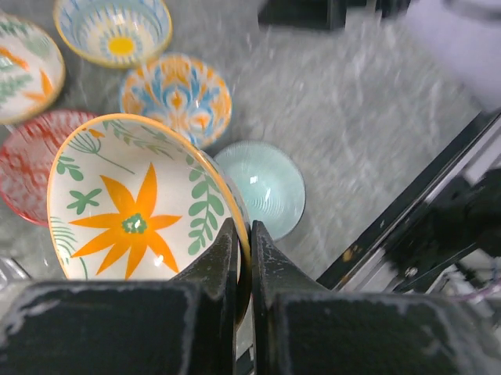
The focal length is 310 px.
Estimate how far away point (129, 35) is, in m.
0.393
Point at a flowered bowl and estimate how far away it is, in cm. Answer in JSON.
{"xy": [178, 91], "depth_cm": 38.2}
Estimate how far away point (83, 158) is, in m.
0.162
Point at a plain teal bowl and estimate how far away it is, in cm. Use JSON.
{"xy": [264, 175], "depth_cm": 36.9}
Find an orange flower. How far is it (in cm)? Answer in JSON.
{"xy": [131, 228], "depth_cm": 18.3}
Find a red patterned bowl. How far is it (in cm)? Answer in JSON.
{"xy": [28, 151], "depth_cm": 30.1}
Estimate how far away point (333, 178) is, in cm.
41.9
